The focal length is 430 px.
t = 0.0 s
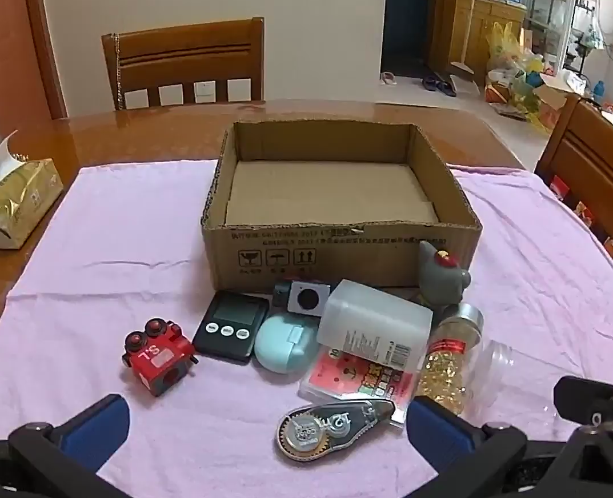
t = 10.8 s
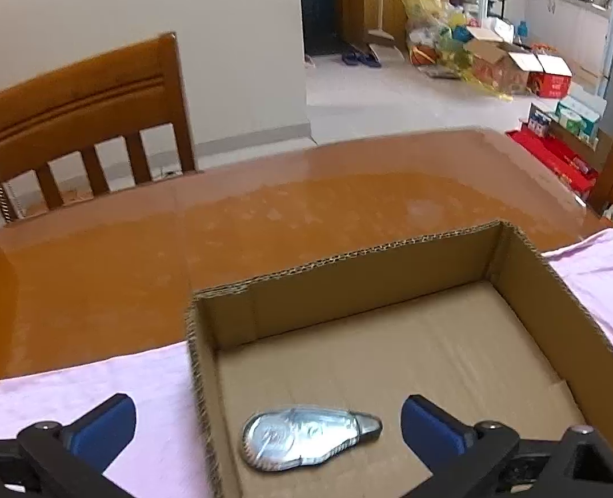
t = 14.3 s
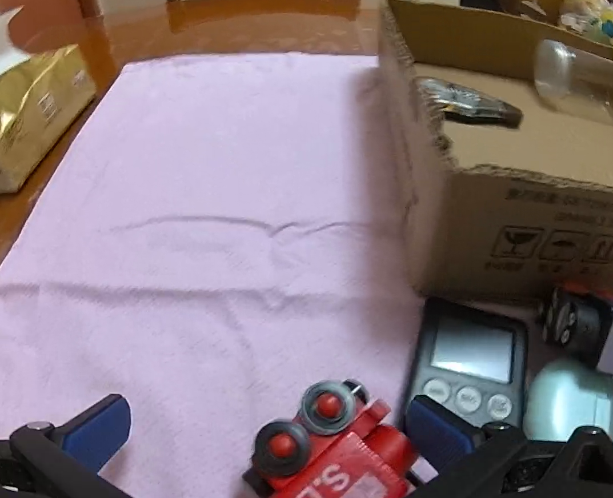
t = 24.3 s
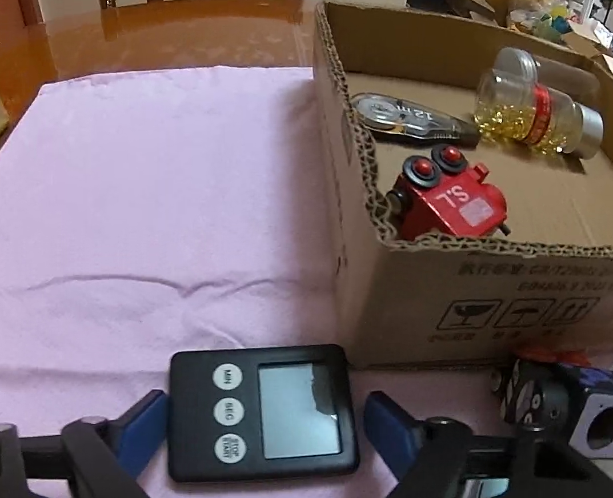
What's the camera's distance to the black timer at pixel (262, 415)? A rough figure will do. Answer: 5 inches
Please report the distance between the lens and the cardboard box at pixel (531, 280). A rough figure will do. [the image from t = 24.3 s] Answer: 5 inches
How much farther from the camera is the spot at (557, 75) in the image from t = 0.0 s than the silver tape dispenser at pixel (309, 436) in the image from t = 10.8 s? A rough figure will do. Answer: 112 inches
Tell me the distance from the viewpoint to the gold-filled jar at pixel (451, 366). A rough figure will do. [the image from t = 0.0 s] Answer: 12 inches
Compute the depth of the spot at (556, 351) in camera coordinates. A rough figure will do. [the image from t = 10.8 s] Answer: 11 inches
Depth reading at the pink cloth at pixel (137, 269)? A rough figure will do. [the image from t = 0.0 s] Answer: 16 inches
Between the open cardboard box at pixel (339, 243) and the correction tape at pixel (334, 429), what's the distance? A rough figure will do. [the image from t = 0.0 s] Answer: 6 inches
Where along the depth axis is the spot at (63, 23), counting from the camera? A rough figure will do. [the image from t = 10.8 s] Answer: 56 inches
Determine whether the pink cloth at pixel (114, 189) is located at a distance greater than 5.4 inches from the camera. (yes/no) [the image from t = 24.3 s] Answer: Yes
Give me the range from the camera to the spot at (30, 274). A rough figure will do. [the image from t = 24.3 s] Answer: 7 inches
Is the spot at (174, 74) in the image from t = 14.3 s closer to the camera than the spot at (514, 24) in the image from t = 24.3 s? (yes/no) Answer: Yes
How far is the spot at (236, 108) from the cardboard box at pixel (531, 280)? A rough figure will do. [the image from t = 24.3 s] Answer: 9 inches
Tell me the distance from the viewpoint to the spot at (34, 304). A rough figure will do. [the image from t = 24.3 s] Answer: 7 inches
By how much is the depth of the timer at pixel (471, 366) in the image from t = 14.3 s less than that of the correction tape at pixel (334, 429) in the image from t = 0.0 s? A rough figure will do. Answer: 5 inches
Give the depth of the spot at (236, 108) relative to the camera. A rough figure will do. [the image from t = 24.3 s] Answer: 11 inches
